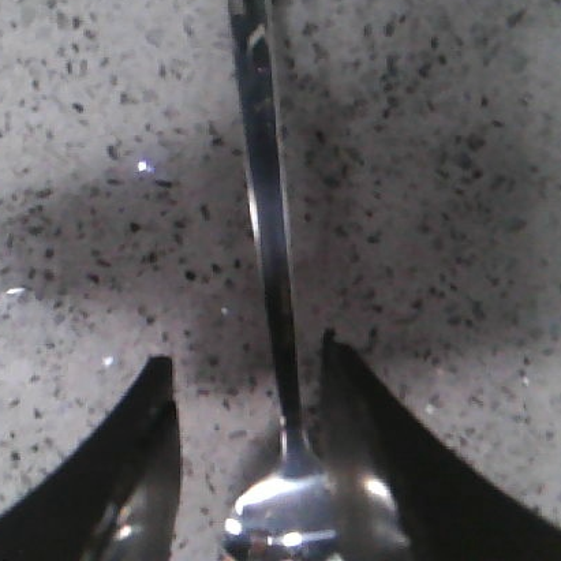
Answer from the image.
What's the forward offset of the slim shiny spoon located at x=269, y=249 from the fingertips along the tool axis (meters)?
approx. 0.025 m
